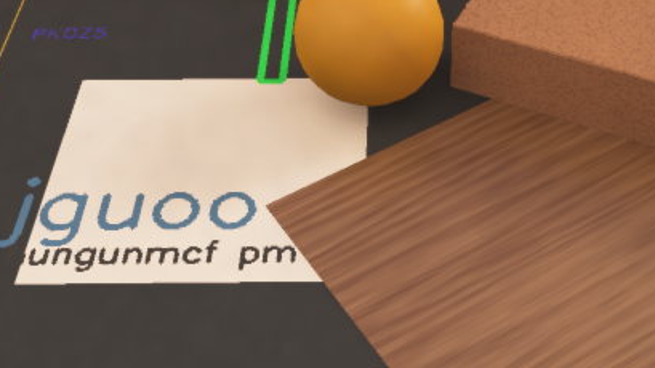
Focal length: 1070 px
Prompt: Range to the spot at (636, 10)? Roughly is fine. Tell me briefly.
Response: Approximately 18 inches.

Prompt: Range to the spot at (191, 143)? Roughly is fine. Tell me briefly.
Response: I'd estimate 19 inches.

Prompt: What is the Euclidean distance between the spot at (649, 7) and the spot at (454, 128)? Roughly is fine. Tell me briefly.
Response: Somewhere around 4 inches.

Prompt: Depth reading at the spot at (538, 104)? Roughly is fine. Tell me briefly.
Response: It's 19 inches away.

Prompt: Distance, the spot at (636, 10) to the spot at (556, 300)? Roughly is fine. Tell me briefly.
Response: Somewhere around 6 inches.

Prompt: Kindly provide the distance between the spot at (191, 143) and the spot at (538, 104). Roughly is fine. Tell me briefly.
Response: Close to 6 inches.

Prompt: Looking at this photo, what's the depth of the spot at (556, 300)? Roughly is fine. Tell me briefly.
Response: About 16 inches.

Prompt: Compute the depth of the spot at (316, 50) in camera coordinates. Roughly is fine. Tell me briefly.
Response: Roughly 18 inches from the viewpoint.

